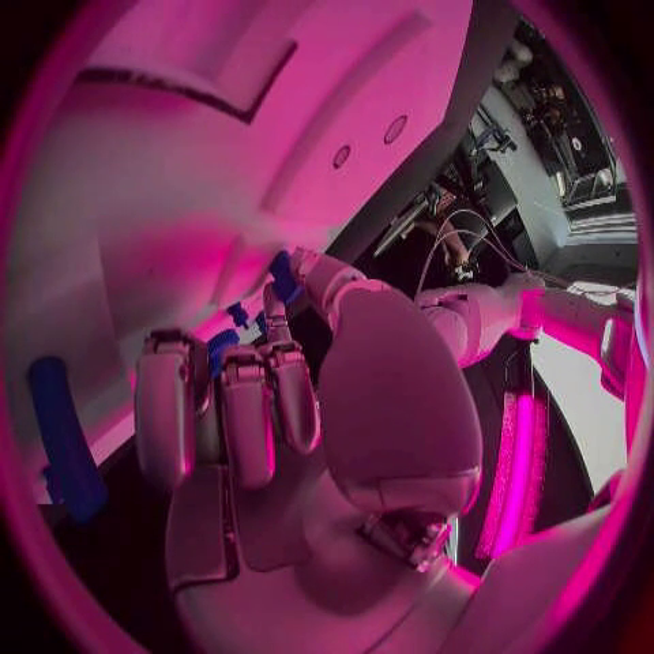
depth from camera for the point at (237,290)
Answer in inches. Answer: Maybe 4.9 in.
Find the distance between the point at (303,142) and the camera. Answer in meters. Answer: Close to 0.067 m.
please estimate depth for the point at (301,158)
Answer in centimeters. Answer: I'd say 7.1 cm.
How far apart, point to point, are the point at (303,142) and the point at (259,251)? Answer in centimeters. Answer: About 6.2 cm apart.
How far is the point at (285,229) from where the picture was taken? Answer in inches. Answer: It's 4.5 in away.
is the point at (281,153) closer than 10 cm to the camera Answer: yep
